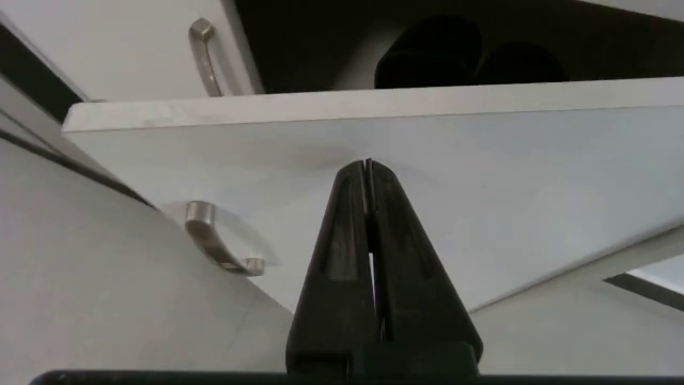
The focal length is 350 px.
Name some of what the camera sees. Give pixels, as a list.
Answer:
- ajar cabinet door (524, 150)

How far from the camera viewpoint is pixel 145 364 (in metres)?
0.786

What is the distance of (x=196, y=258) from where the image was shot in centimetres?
88.3
